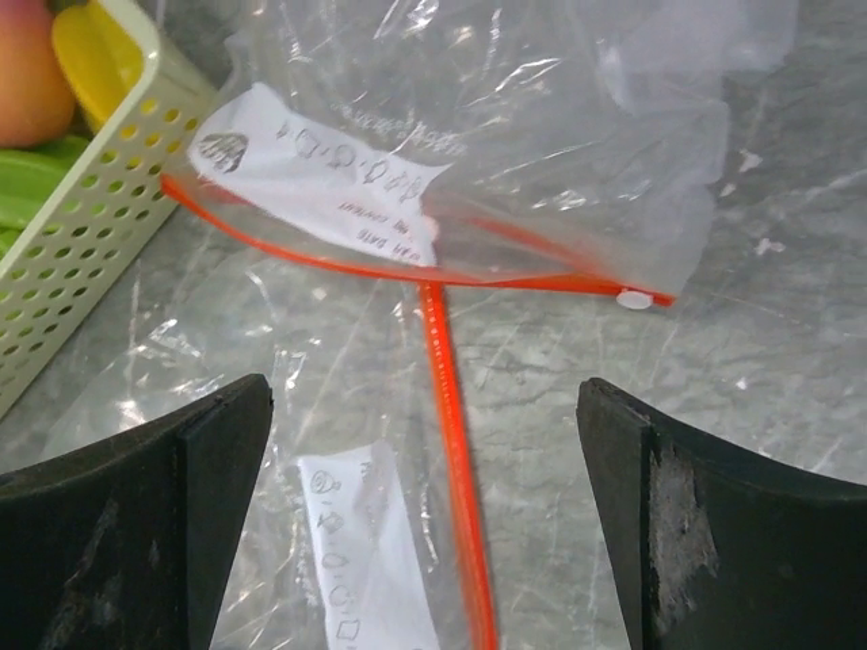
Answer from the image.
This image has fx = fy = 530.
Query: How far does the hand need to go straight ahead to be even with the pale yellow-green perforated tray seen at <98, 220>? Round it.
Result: 12 cm
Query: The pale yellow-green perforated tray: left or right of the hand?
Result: left
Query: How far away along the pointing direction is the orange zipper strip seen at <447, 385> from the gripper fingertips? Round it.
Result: 7 cm
